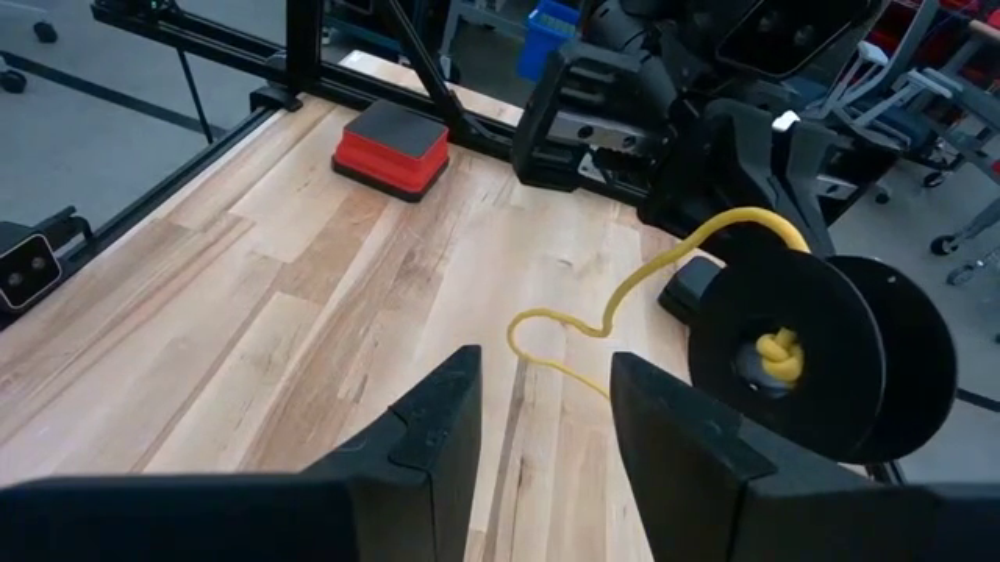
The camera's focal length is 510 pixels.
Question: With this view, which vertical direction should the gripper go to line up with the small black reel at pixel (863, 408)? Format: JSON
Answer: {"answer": "down"}

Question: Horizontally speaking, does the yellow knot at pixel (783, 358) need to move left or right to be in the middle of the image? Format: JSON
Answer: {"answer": "left"}

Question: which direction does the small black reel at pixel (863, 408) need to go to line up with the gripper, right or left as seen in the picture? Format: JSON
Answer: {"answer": "left"}

